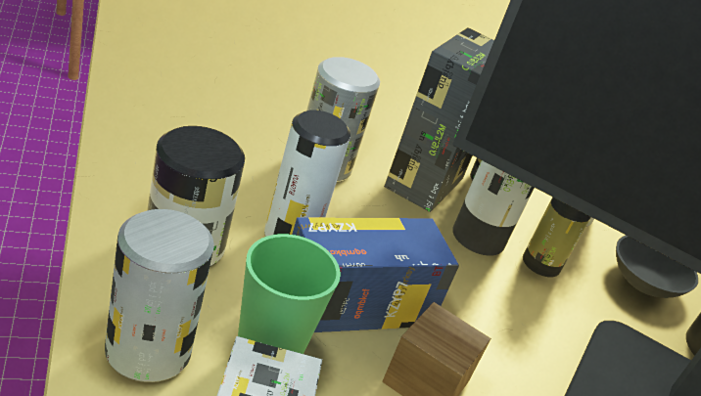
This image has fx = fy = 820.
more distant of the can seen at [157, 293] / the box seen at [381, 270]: The box
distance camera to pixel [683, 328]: 33.3 in
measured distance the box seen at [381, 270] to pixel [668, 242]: 9.2 in
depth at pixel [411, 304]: 28.2 in
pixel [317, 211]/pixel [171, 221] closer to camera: Pixel [171, 221]
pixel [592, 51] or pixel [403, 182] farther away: Pixel [403, 182]
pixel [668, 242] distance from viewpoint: 25.9 in
